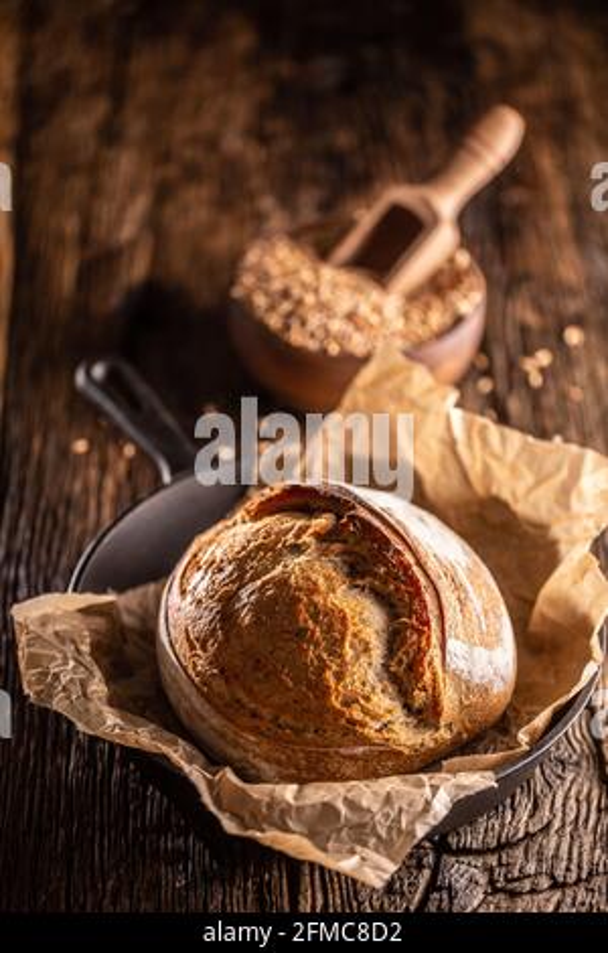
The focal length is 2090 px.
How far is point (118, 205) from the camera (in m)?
1.501
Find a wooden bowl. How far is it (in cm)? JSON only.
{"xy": [339, 370], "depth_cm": 128.4}
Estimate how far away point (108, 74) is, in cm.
160.9
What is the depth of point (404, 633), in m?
1.023
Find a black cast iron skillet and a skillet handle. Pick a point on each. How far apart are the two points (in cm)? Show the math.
Black cast iron skillet: pixel (195, 514), depth ≈ 115.9 cm
Skillet handle: pixel (136, 412), depth ≈ 126.8 cm
Difference across the image ≈ 7.3 cm
Depth difference = 126.8 − 115.9 = 10.9 cm
Straight-line distance = √(difference across the image² + depth difference²) = √(7.3² + 10.9²) = 13.1 cm
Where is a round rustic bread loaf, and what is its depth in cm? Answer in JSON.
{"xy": [333, 635], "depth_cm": 101.6}
